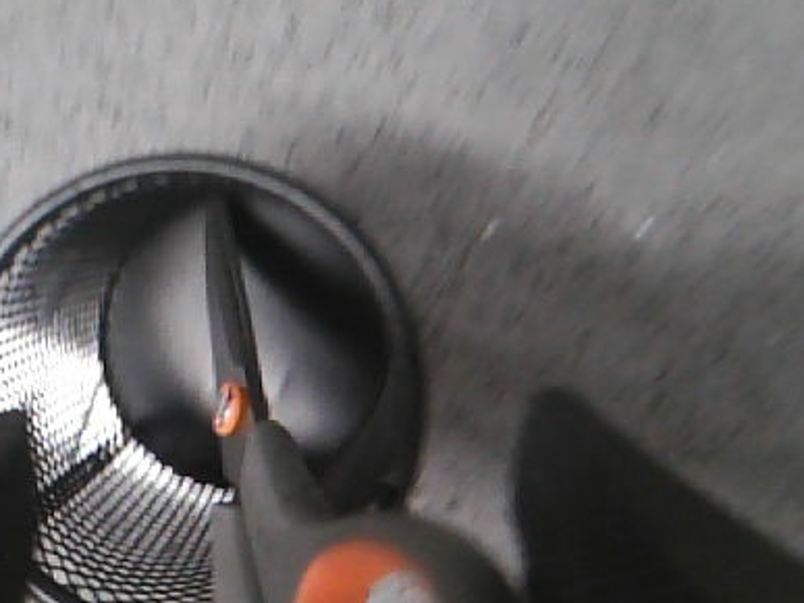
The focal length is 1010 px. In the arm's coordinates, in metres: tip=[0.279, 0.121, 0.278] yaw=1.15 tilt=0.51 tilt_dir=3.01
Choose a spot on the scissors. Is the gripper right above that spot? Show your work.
Scissors: pixel (300, 568)
Going straight down, the gripper lands at: (288, 475)
Error right in the image ≈ 0.005 m
Error up in the image ≈ -0.004 m
Image right, in the arm's axes = (cos(yaw), sin(yaw)) = (cos(1.15), sin(1.15)) = (0.408, 0.913)
Image up, in the arm's axes = (-sin(yaw), cos(yaw)) = (-0.913, 0.408)
Move = error right · image right + error up · image up = 0.005 · (0.408, 0.913) + (-0.004) · (-0.913, 0.408) = (0.006, 0.003) m
Goal = tip + move = (0.279, 0.121) + (0.006, 0.003) = (0.285, 0.124) m
Length of the move = √(0.006² + 0.003²) = 0.007 m
Lined up (within 0.02 m)? 0.007 < 0.02, so yes
